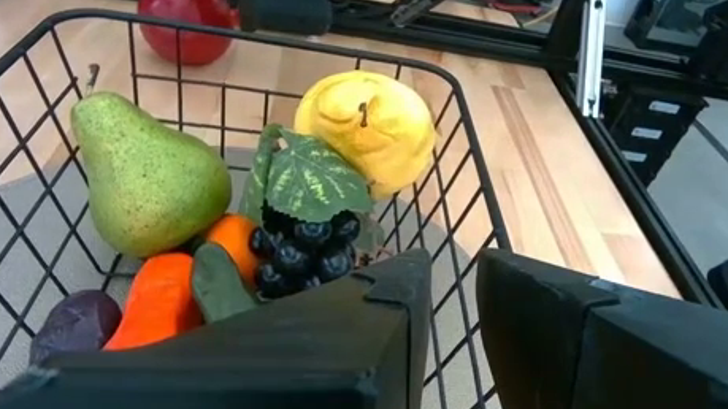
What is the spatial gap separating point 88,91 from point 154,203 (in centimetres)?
24.4

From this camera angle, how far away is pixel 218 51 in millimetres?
504

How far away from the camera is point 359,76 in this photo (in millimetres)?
279

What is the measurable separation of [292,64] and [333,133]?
12.22 inches

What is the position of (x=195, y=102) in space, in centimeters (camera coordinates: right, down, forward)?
(-15.0, -9.3, 47.3)

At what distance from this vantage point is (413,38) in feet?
2.031

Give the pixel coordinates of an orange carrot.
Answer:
[159, 300]

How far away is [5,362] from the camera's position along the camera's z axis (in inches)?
10.69

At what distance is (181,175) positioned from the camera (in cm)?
25.8

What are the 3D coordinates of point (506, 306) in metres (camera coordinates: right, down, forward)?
(0.024, 0.017, 0.085)

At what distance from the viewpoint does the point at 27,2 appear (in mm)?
534

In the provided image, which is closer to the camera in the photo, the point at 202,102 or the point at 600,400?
the point at 600,400

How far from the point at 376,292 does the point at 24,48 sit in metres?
0.234

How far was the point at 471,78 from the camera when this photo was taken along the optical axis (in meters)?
0.591

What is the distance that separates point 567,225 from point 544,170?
0.076 m

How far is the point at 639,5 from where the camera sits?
3251 mm

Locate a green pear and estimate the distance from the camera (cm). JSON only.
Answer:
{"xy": [143, 181], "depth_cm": 25.8}

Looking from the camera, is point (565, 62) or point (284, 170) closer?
point (284, 170)

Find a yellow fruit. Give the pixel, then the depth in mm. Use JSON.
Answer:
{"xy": [367, 126], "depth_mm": 260}

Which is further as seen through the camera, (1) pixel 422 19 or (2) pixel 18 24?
(1) pixel 422 19
